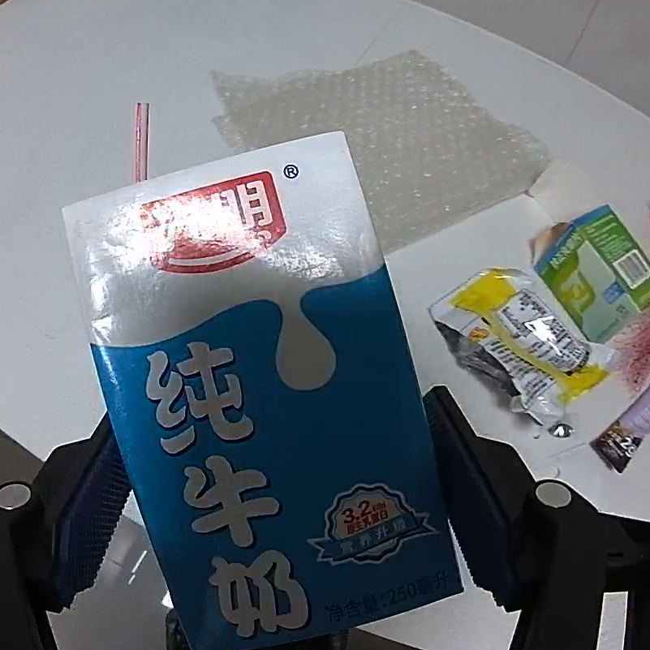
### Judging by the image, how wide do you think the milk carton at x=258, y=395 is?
0.061 metres

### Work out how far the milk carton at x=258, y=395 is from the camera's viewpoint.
0.095 metres

